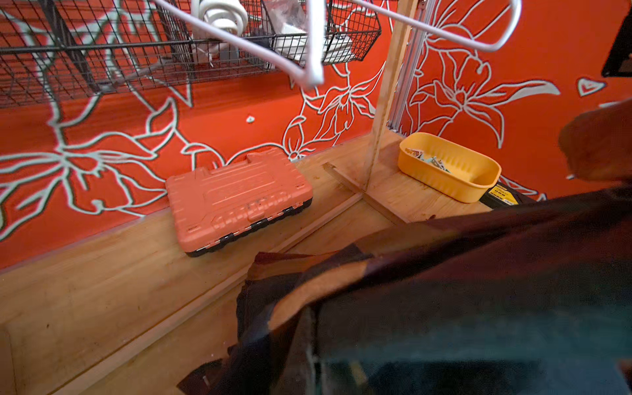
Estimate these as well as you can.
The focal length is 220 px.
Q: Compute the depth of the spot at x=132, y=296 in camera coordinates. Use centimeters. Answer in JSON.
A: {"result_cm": 35.3}
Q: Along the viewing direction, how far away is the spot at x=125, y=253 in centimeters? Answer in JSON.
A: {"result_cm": 40.5}
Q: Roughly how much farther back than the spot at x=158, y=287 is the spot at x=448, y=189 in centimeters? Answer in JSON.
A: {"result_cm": 20.7}
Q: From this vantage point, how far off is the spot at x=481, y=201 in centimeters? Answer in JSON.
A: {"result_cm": 57.4}
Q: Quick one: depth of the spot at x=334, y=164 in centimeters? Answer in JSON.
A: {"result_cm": 65.3}
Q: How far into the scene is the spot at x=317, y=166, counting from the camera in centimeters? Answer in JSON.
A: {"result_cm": 64.0}
